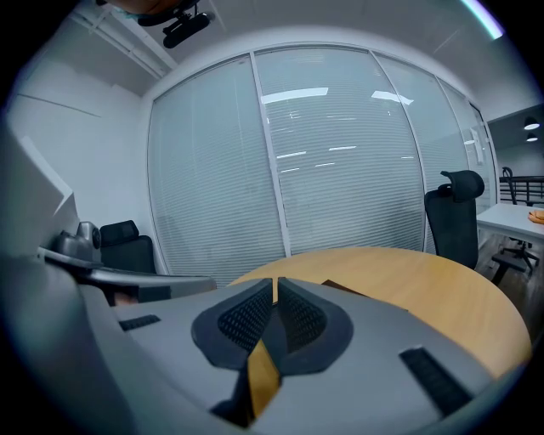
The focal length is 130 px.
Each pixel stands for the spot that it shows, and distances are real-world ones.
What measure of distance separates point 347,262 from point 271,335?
461mm

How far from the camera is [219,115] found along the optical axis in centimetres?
70.7

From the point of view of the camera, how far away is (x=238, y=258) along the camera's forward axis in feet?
2.65

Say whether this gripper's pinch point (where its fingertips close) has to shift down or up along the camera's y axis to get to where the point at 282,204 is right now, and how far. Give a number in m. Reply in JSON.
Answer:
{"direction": "up", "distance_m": 0.125}

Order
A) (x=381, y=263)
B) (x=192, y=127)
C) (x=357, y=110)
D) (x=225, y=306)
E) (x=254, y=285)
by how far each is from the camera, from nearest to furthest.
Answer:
(x=225, y=306) < (x=254, y=285) < (x=381, y=263) < (x=357, y=110) < (x=192, y=127)

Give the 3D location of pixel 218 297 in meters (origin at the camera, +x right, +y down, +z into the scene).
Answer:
(-0.035, 0.050, 0.068)

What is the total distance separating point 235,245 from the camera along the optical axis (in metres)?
0.80

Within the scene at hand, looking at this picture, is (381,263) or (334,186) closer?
(381,263)

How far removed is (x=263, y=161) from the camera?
0.72m

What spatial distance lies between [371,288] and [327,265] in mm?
225

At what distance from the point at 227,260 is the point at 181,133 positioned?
1005 mm

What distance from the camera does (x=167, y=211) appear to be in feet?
2.71

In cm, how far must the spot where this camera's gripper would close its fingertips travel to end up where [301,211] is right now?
65.1

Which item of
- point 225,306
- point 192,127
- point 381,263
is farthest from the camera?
point 192,127

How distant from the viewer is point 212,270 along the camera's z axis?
0.84 m

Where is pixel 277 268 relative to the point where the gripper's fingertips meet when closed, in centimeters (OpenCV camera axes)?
(1.8, 19.8, 48.9)

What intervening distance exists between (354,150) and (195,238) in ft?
3.92

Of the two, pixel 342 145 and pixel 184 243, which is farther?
pixel 184 243

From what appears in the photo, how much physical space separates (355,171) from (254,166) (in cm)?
60.6

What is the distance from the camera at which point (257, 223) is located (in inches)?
30.23

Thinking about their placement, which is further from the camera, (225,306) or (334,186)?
(334,186)

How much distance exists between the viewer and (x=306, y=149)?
686 mm

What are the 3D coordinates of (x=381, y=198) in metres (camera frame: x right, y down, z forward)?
(0.665, -0.117, 0.670)

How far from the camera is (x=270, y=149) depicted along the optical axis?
2.298 feet

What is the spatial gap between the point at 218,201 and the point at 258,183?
0.29 metres

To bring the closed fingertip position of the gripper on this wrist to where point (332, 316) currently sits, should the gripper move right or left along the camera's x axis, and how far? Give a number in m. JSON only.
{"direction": "right", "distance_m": 0.035}

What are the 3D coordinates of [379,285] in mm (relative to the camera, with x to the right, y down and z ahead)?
(338, 222, 320)
